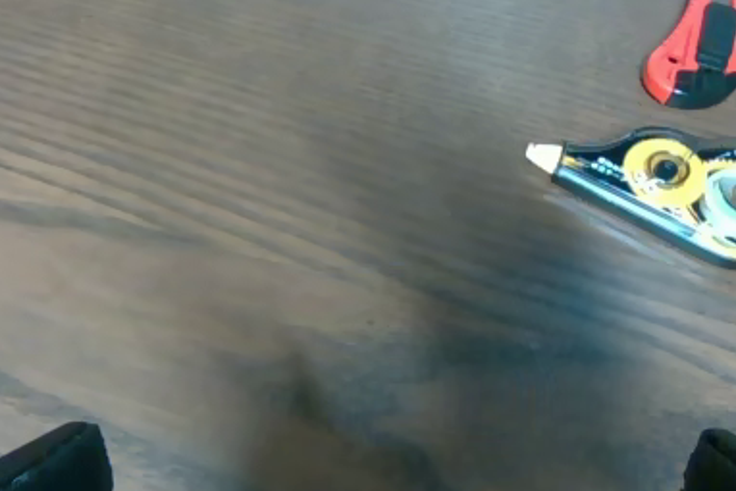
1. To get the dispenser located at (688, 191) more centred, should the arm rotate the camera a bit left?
no
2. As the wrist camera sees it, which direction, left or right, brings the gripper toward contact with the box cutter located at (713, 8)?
right
